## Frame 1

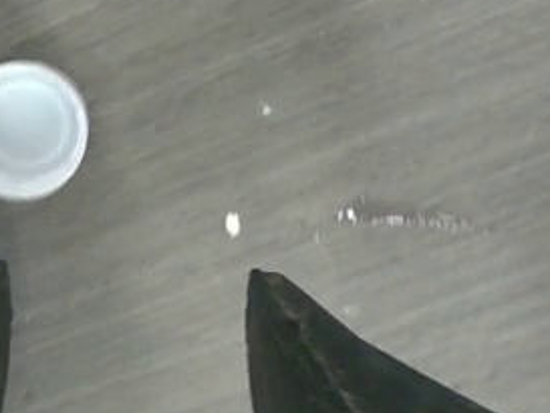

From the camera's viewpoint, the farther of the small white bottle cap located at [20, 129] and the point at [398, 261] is the point at [398, 261].
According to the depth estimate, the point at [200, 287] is 8.7 inches from the camera.
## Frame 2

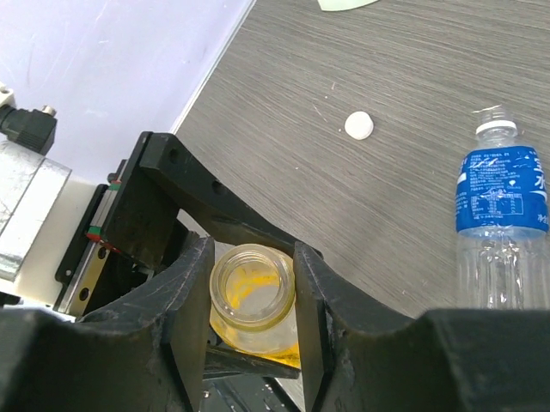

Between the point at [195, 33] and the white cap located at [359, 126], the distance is 15.4 inches.
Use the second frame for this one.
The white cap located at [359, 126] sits 17.4 inches from the camera.
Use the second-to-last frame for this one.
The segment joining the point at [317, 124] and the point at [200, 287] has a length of 2.0 inches.
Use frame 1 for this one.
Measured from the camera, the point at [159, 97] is 8.1 inches away.
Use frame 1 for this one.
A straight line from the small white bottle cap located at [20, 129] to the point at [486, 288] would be 4.8 inches long.
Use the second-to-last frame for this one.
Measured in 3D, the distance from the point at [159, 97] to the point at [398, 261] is 2.8 inches.
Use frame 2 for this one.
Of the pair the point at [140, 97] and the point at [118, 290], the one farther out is the point at [140, 97].
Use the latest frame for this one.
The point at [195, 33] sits 26.0 inches from the camera.
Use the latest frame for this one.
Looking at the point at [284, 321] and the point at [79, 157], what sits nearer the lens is the point at [284, 321].
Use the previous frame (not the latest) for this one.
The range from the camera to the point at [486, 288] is 9.1 inches.
